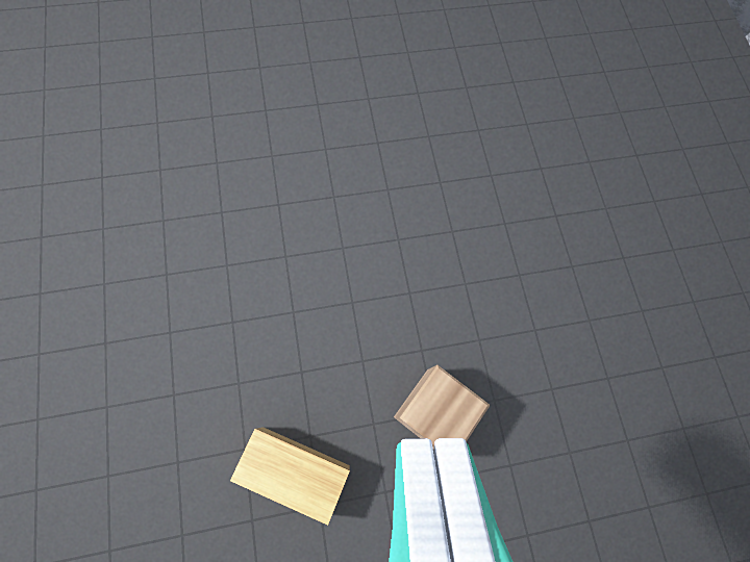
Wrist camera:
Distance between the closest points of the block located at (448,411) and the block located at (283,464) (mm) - 38 mm
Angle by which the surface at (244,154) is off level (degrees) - 0 deg
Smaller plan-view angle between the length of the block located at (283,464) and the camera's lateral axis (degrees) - 23 deg
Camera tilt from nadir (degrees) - 17 deg
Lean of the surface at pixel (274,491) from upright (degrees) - 90 deg
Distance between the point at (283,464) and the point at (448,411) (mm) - 93 mm
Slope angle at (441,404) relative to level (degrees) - 0 deg
